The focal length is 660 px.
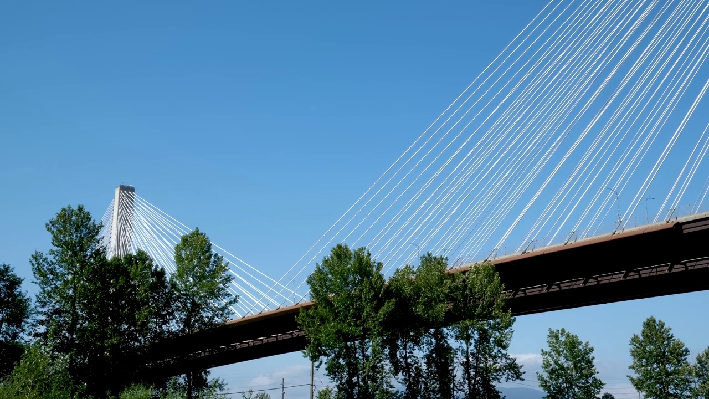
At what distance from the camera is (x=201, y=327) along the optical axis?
37781mm

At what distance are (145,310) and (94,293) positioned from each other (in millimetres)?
3325

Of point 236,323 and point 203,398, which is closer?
point 203,398

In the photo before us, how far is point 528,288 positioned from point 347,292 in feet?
53.4

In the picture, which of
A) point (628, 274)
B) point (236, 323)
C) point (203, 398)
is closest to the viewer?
point (203, 398)

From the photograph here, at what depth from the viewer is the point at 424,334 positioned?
38.3m

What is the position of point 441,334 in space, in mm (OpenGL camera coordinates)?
(4965, -7675, -37812)

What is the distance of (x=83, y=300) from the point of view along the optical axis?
37.2 meters

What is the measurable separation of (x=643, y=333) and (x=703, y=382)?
489 cm

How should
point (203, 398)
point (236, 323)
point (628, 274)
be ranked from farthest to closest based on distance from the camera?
1. point (236, 323)
2. point (628, 274)
3. point (203, 398)

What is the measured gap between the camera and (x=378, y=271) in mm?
38688

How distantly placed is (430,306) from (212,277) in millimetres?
12805

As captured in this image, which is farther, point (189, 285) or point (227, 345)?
point (227, 345)

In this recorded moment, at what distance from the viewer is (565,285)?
1780 inches

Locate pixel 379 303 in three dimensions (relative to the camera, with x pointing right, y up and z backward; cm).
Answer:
(141, -594, -3803)

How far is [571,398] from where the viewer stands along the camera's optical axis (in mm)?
39156

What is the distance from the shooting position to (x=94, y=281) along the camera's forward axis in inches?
1478

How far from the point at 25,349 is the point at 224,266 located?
37.7 ft

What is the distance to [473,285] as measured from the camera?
37750 millimetres

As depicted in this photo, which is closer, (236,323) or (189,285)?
(189,285)

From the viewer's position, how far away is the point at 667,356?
47188mm

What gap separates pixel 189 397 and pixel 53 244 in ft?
39.6

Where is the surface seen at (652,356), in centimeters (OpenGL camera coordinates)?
(2127, -1116, -4738)
